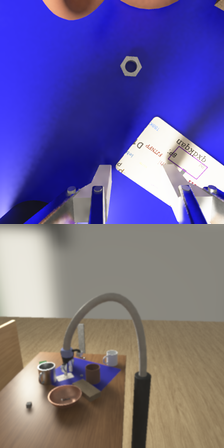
the nut near (x=133, y=60) z distance from camera = 10.7cm
the card near (x=170, y=151) camera distance = 12.3cm
depth to the spot at (x=4, y=60) = 12.0cm
